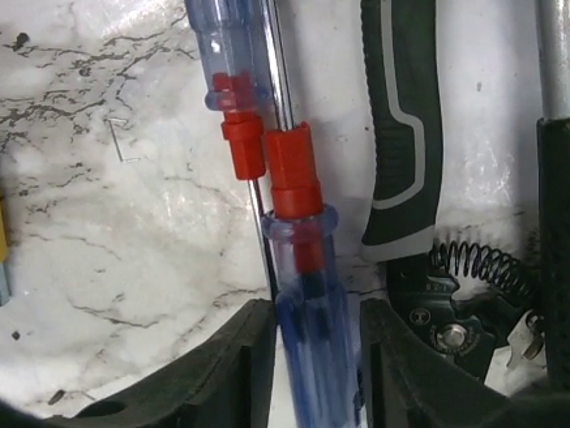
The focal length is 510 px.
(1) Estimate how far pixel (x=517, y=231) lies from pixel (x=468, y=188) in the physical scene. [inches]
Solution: 0.8 inches.
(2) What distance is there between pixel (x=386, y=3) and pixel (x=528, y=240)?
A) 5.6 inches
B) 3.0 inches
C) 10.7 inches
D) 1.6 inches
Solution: B
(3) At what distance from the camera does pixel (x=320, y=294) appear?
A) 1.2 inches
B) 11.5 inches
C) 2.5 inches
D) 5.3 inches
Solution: D
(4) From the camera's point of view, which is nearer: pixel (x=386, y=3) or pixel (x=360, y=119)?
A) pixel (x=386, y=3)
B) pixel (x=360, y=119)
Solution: A
